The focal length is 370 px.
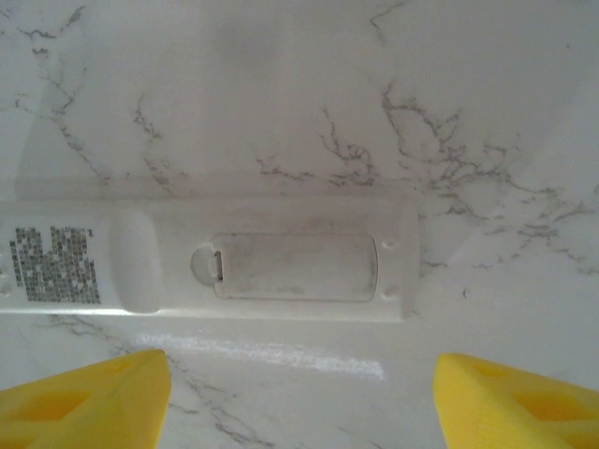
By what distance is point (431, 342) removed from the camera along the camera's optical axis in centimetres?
15.7

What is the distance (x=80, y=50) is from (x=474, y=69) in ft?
0.517

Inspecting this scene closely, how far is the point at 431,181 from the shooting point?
14.5 cm

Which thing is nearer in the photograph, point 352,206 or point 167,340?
point 352,206

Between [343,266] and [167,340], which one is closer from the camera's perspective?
[343,266]

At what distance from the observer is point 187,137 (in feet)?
0.502

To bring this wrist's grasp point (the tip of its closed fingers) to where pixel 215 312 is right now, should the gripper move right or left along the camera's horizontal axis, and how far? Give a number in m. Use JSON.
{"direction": "left", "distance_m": 0.034}

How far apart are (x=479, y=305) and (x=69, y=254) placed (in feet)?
0.554

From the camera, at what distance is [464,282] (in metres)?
0.151

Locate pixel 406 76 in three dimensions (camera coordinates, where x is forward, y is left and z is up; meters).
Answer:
(0.139, -0.041, 0.058)

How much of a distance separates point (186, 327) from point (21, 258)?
0.074 metres

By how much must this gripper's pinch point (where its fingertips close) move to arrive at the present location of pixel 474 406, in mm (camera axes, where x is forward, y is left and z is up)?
(-20, -34, 0)

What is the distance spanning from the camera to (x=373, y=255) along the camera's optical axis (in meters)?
0.129

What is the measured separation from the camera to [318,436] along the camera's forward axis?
0.172m

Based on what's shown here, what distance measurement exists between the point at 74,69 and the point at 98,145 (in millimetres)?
32

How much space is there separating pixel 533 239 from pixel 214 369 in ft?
0.488

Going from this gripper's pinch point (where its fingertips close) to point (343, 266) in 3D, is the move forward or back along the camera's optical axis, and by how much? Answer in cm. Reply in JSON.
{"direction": "forward", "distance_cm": 3.8}

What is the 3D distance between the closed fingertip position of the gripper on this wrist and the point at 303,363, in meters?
0.077

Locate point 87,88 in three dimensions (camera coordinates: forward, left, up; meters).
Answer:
(0.154, 0.089, 0.059)

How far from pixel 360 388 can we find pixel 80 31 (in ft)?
0.635

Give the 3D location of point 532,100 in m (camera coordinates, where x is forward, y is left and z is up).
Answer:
(0.136, -0.087, 0.047)

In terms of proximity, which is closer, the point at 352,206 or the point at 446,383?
the point at 446,383

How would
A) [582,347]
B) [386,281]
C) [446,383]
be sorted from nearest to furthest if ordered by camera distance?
[446,383] < [386,281] < [582,347]

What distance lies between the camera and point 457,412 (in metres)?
0.080

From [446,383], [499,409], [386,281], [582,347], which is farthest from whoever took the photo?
[582,347]

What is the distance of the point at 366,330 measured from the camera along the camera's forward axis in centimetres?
16.0

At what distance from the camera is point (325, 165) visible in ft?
0.488
